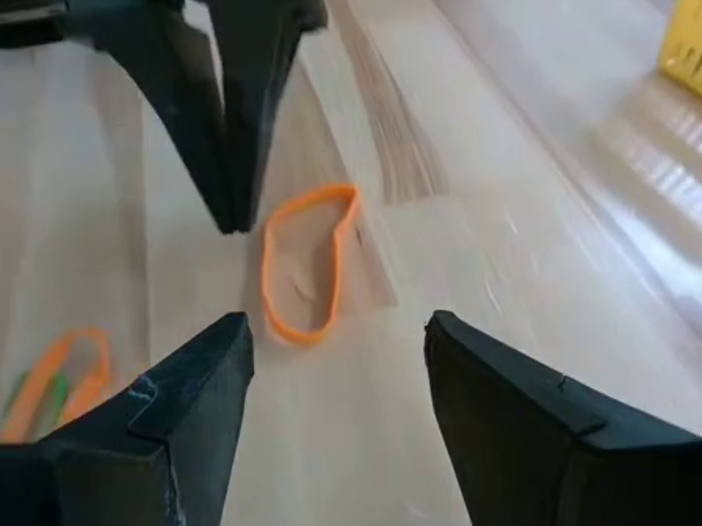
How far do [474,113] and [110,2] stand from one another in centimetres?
18.0

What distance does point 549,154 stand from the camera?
24.6cm

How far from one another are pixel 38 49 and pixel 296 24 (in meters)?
0.186

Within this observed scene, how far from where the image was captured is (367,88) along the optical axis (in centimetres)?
26.5

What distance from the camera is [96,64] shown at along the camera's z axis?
0.255 meters

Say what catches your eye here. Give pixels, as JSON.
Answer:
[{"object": "loose orange rubber band", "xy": [307, 266]}]

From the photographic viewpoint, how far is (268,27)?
13.9 centimetres

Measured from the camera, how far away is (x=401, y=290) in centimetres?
19.0

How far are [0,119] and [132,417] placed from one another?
0.753 ft

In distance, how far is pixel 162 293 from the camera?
6.95 inches

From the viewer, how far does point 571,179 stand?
0.237m

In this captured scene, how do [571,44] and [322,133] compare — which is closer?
[322,133]

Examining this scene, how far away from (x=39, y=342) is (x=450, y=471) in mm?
136

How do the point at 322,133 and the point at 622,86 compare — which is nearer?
the point at 322,133

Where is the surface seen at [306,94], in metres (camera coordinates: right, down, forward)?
(-0.023, -0.085, 0.256)

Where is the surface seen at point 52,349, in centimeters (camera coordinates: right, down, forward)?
(-9.7, 2.8, 15.8)

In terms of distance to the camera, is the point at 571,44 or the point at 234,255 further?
the point at 571,44

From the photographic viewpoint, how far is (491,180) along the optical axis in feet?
0.757
